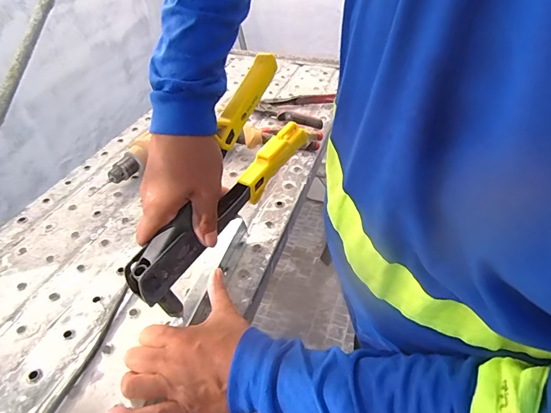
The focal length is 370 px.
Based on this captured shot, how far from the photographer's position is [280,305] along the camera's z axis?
4.774 ft

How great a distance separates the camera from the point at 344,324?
1.44 meters

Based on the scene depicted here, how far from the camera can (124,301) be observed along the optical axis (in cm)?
45.4

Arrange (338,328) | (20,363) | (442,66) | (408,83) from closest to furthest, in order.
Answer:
(442,66)
(408,83)
(20,363)
(338,328)

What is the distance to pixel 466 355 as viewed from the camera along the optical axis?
290 mm

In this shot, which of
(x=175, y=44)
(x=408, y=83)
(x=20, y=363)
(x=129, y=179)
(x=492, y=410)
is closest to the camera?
(x=408, y=83)

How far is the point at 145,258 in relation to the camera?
32.9 centimetres

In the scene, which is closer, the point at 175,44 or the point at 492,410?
the point at 492,410

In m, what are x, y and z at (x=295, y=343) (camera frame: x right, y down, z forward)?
(0.018, 0.125, 0.341)

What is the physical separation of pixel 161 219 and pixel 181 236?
2.5cm

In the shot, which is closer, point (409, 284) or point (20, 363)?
point (409, 284)

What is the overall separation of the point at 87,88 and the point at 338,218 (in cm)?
94.4

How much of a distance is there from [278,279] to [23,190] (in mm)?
931

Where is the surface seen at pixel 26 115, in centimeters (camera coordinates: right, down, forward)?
(-56.7, -20.6, 83.3)

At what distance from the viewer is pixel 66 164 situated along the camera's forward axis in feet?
3.27

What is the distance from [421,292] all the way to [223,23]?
0.843ft

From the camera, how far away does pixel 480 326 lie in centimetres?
26.7

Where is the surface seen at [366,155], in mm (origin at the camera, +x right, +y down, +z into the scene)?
(60, -34, 251)

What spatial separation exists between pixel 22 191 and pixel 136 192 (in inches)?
18.31

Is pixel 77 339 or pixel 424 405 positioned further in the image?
pixel 77 339

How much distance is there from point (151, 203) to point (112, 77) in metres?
0.95

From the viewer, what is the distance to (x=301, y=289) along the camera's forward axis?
1509 millimetres

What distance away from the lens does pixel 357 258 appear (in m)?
0.31
